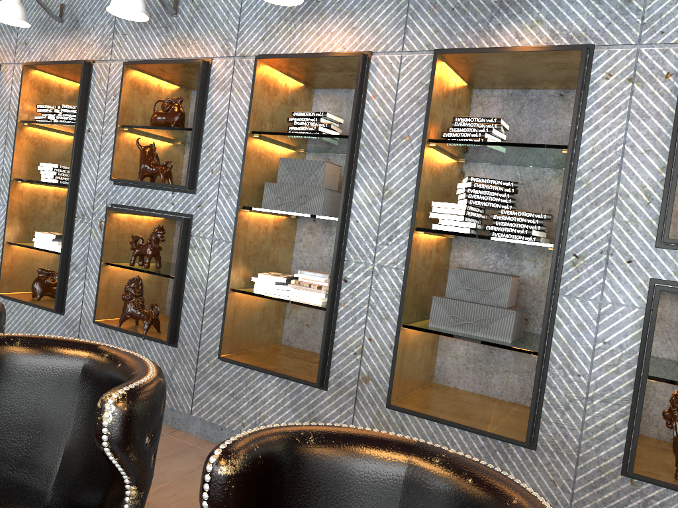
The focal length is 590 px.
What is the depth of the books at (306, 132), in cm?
346.1
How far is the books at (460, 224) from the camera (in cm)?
297.5
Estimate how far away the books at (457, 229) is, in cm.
299.6
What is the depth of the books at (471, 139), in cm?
298.7
